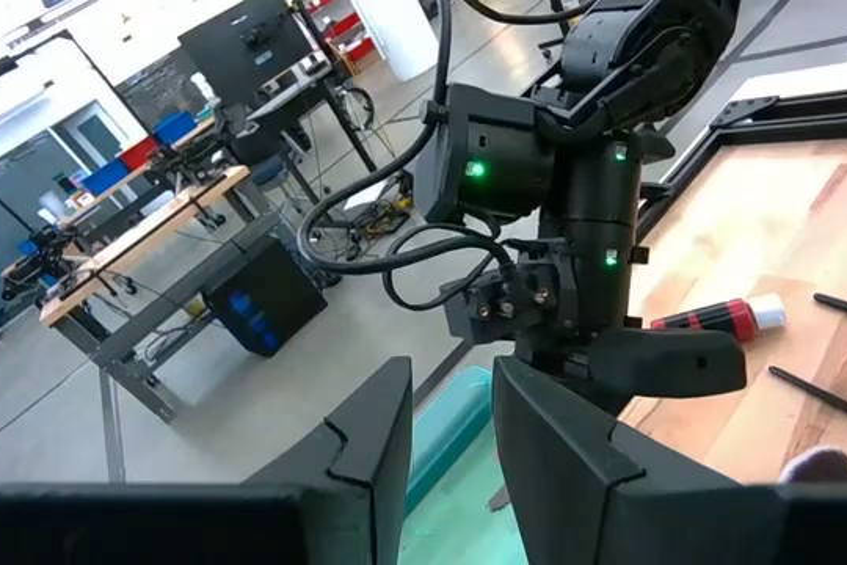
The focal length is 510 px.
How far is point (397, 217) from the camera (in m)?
3.389
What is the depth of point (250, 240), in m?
2.787
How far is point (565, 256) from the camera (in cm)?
28.0
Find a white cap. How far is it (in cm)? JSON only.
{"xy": [767, 305], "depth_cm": 41.1}
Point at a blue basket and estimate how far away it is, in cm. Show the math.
Location: (112, 173)
Edge pixels: (89, 189), (124, 165)
Size in the image = √((124 - 89)² + (189 - 165)²) = 42 px
Actual size ≈ 37.0 cm
Distance = focal length · actual size / size in the image = 510 · 37.0 / 42 = 449.3 cm
